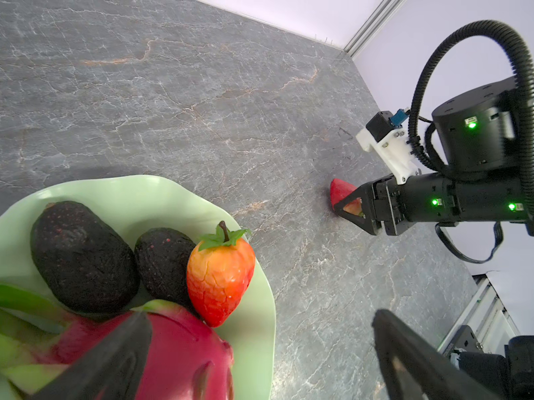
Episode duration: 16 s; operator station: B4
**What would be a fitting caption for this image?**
A robot gripper grasps a red item beside a bowl of fruit.

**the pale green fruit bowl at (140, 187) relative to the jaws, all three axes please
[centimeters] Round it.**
left by 10 / up by 1 / forward by 12

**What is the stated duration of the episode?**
16 s

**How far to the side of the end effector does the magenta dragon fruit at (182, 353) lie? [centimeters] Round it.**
left by 5

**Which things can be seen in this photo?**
Green bowl, dragon fruit, strawberry, dark avocado-like items, robot arm, red object, grey table

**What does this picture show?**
A black robot arm holds a red object over a grey marbled surface, near a pale green bowl holding a dragon fruit, a strawberry and two dark, rough-skinned items that look like avocados.

